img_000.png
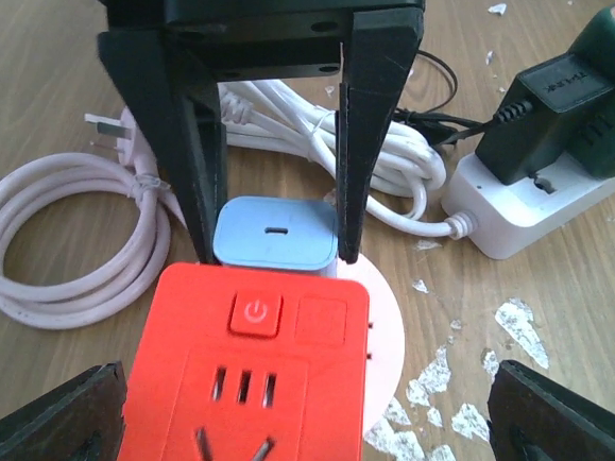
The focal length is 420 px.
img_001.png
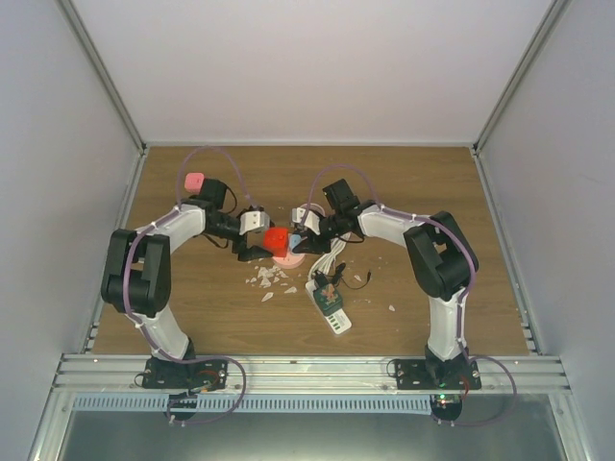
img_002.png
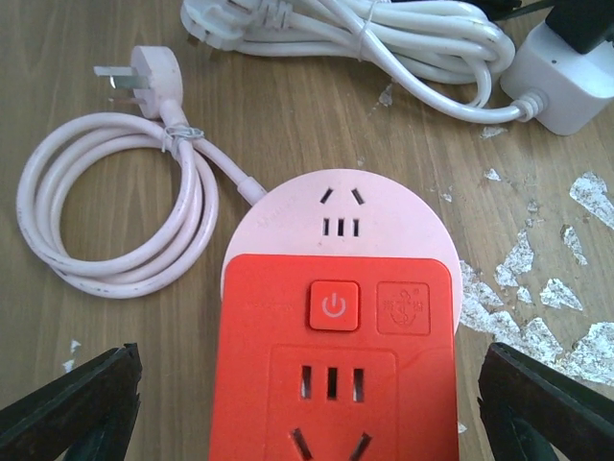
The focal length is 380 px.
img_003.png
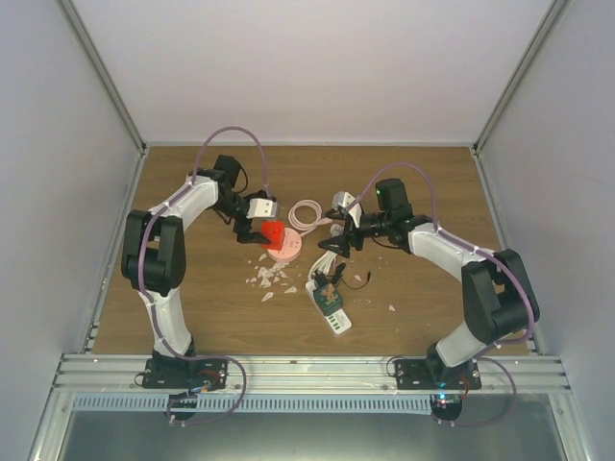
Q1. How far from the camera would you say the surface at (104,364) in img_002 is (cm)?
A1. 8.1 cm.

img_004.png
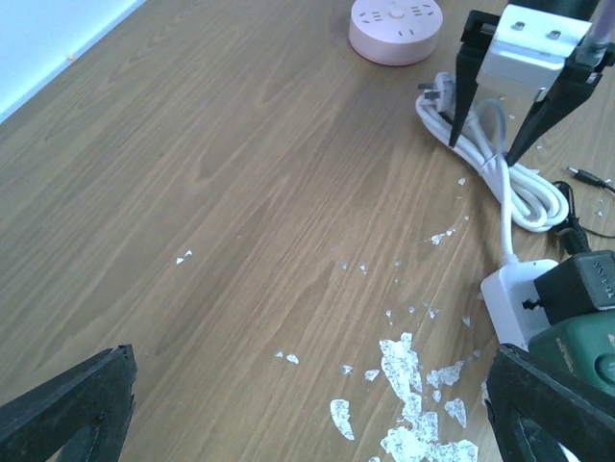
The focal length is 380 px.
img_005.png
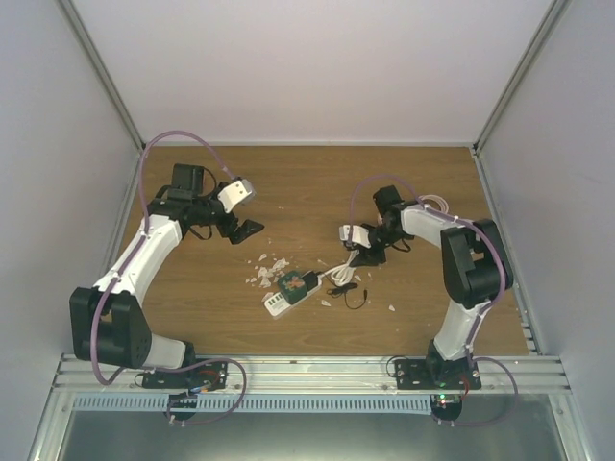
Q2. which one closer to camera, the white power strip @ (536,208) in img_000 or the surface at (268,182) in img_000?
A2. The white power strip @ (536,208) in img_000.

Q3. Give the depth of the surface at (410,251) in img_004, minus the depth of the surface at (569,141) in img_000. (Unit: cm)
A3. 11.8 cm.

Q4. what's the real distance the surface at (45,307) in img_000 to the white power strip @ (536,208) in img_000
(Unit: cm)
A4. 23.9 cm.

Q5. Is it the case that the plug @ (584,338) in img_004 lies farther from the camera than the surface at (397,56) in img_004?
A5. No.

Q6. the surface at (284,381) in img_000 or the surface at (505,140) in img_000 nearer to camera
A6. The surface at (284,381) in img_000.

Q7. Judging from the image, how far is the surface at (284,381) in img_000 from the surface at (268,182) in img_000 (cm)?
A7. 16.2 cm.

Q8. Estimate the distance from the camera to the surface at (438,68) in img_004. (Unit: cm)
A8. 41.4 cm.

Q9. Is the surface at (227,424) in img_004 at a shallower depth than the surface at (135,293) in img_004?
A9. Yes.

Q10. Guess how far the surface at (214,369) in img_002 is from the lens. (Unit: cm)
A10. 17.9 cm.

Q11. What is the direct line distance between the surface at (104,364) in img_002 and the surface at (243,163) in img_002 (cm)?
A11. 14.3 cm.

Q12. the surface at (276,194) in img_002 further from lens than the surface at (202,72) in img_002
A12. No.

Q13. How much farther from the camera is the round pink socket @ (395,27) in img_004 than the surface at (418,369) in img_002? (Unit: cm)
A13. 31.3 cm.

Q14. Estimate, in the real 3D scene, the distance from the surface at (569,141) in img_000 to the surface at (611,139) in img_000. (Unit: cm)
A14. 1.7 cm.

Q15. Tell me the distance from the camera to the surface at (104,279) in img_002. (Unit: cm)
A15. 18.3 cm.

